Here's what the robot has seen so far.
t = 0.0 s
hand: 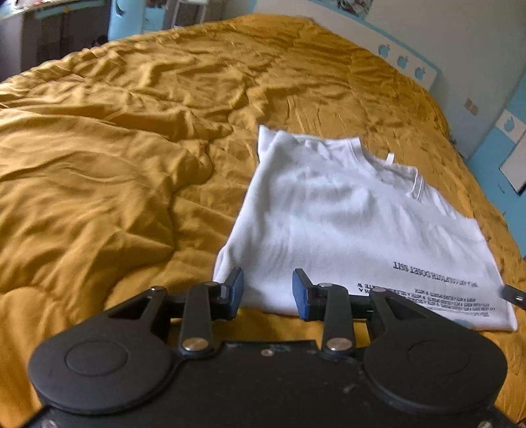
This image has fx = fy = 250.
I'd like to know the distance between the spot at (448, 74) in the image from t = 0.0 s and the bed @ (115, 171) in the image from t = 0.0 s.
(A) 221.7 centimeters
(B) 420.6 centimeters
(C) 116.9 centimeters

(A) 221.7 centimeters

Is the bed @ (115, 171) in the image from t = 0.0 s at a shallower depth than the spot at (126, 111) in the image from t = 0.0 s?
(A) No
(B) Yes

(B) Yes

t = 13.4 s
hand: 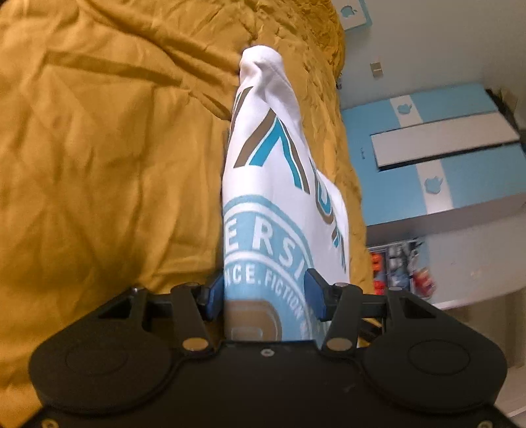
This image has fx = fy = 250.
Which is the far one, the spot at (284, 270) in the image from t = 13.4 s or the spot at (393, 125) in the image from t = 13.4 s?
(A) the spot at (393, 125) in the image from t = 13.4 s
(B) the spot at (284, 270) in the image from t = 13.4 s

(A) the spot at (393, 125) in the image from t = 13.4 s

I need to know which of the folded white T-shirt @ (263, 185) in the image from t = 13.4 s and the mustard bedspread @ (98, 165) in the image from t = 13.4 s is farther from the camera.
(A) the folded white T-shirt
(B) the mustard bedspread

(A) the folded white T-shirt

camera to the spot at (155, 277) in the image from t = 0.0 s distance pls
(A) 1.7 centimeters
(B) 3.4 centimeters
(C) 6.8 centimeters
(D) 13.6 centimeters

(D) 13.6 centimeters

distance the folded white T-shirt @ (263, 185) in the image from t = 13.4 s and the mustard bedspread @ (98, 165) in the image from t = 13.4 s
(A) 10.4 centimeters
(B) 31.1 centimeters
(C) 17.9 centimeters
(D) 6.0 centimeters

(A) 10.4 centimeters

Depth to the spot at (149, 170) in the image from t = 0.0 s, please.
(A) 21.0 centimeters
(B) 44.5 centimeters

(A) 21.0 centimeters

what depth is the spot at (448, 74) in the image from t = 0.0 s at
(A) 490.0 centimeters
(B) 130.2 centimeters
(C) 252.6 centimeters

(B) 130.2 centimeters

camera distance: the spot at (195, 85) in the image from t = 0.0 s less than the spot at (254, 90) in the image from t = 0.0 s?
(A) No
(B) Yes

(B) Yes

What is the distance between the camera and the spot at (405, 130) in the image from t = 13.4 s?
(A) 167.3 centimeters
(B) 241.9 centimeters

(A) 167.3 centimeters

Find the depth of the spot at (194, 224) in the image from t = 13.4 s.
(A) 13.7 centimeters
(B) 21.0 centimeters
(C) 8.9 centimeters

(A) 13.7 centimeters

